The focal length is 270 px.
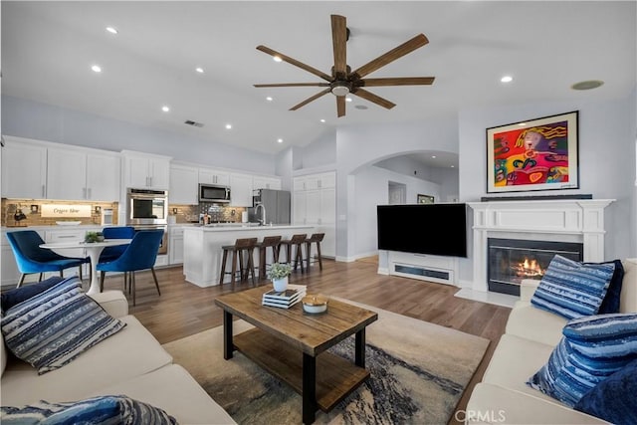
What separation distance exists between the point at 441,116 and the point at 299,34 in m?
3.15

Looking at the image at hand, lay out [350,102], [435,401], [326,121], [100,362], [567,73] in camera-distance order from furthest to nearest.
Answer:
[326,121], [350,102], [567,73], [435,401], [100,362]

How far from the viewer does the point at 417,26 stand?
2.78m

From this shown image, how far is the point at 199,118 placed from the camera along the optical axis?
618cm

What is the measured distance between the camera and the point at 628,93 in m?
3.30

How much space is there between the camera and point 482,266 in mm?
4141

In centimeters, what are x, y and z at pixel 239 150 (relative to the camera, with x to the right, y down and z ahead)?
(-228, -178, 784)

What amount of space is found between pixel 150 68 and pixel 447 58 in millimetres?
4591

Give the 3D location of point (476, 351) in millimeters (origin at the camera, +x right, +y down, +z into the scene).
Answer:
(1346, 1188, 2318)

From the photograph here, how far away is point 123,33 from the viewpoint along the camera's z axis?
11.5ft

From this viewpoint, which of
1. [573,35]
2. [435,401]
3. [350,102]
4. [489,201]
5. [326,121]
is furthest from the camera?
[326,121]

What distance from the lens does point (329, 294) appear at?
13.1 ft

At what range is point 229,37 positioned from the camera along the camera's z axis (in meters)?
3.31

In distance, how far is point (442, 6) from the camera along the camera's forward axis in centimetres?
249

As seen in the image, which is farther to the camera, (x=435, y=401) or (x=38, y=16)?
(x=38, y=16)

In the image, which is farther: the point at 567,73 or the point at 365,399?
the point at 567,73

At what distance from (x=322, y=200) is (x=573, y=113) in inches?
197

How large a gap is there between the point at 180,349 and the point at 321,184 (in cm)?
545

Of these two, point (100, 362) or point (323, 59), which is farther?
point (323, 59)

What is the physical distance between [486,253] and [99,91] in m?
7.06

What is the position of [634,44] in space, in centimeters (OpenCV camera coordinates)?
(298, -159, 257)

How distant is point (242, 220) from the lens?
7902 mm

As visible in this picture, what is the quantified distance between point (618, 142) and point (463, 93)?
1924mm
